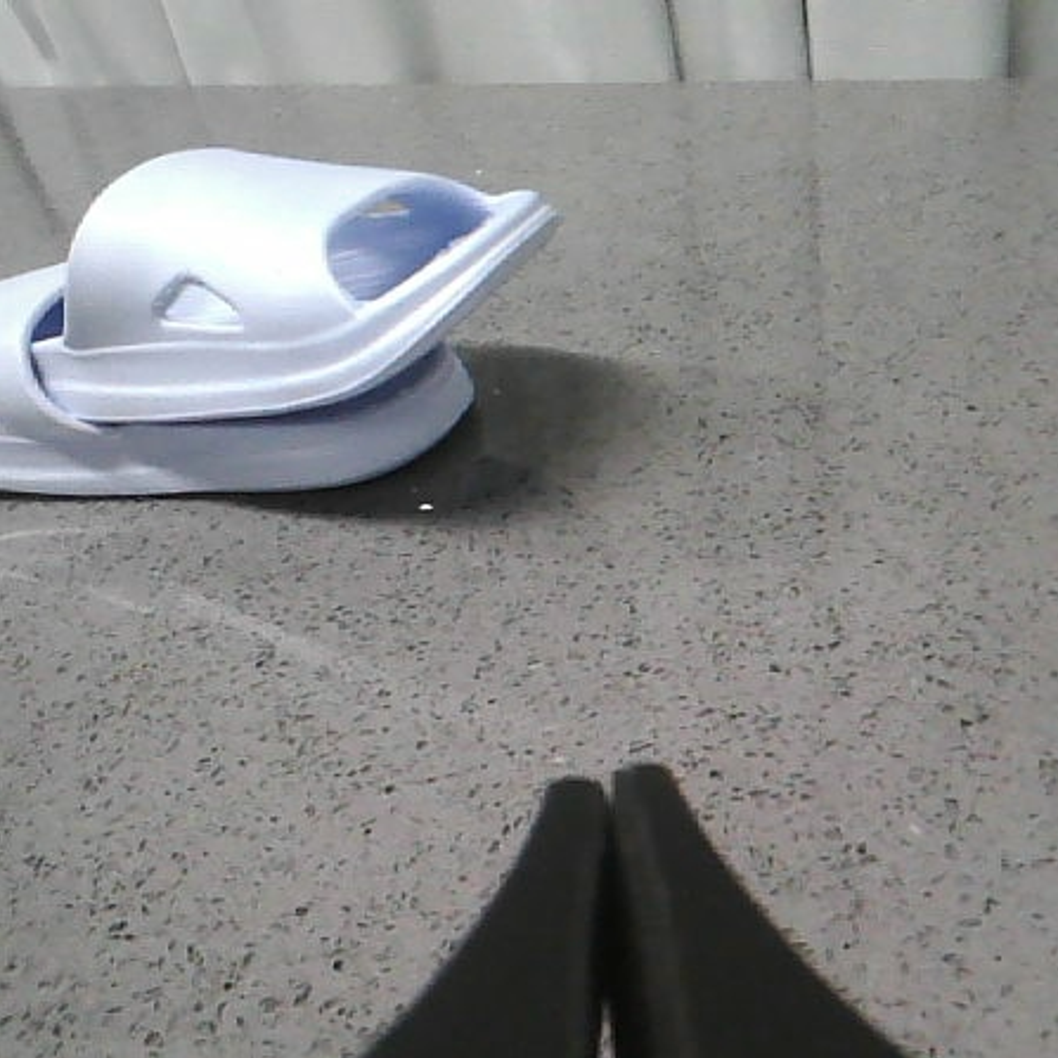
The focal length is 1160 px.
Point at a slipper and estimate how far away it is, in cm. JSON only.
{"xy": [237, 330], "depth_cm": 30.9}
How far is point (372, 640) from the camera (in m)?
0.304
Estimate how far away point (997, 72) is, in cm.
54.0
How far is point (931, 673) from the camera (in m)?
0.262
